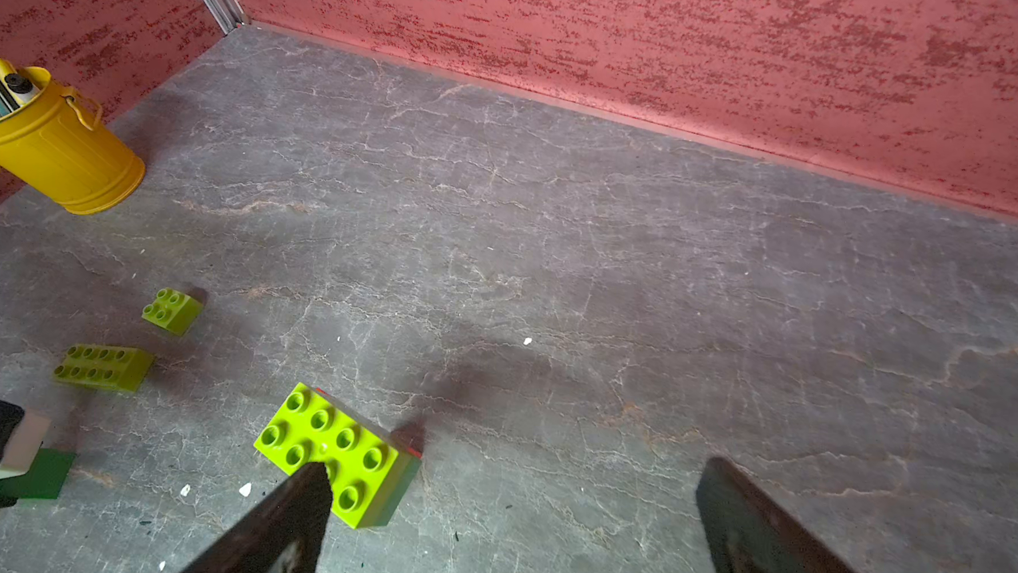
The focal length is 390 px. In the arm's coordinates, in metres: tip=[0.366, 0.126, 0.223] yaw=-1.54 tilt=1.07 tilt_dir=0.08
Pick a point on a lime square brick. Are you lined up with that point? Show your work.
Lime square brick: pixel (173, 311)
Going straight down, the gripper lands at: (538, 530)
Gap right in the picture ≈ -0.327 m
Gap up in the picture ≈ 0.156 m
Picture right, in the arm's axes = (cos(yaw), sin(yaw)) = (cos(-1.54), sin(-1.54)) = (0.031, -1.000)
Picture up, in the arm's axes = (-sin(yaw), cos(yaw)) = (1.000, 0.031)
Move = gap right × picture right + gap up × picture up = -0.327 × (0.031, -1.000) + 0.156 × (1.000, 0.031) = (0.146, 0.332) m
New position = tip + move = (0.366, 0.126) + (0.146, 0.332) = (0.512, 0.458) m
Distance to move = √(0.146² + 0.332²) = 0.363 m
Lined up (within 0.02 m)? 0.363 ≥ 0.02, so no
